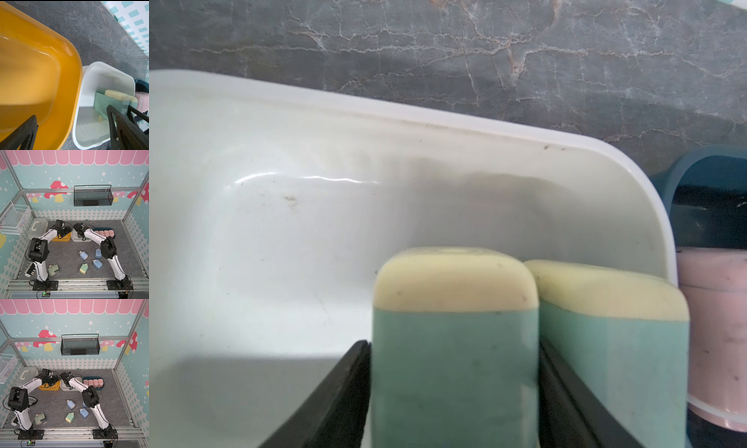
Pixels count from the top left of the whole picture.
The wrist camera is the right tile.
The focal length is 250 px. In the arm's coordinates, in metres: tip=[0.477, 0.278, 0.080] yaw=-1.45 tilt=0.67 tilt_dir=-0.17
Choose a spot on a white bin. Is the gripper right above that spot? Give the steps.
White bin: pixel (250, 186)
Going straight down, the gripper lands at: (451, 360)
Gap right in the image ≈ -0.103 m
Gap up in the image ≈ 0.073 m
Image right, in the arm's axes = (cos(yaw), sin(yaw)) = (cos(-1.45), sin(-1.45)) = (0.121, -0.993)
Image up, in the arm's axes = (-sin(yaw), cos(yaw)) = (0.993, 0.121)
Move = gap right × image right + gap up × image up = -0.103 × (0.121, -0.993) + 0.073 × (0.993, 0.121) = (0.060, 0.111) m
New position = tip + move = (0.477, 0.278) + (0.060, 0.111) = (0.537, 0.389) m
Distance to move = √(0.060² + 0.111²) = 0.126 m
Lined up (within 0.02 m)? 0.126 ≥ 0.02, so no
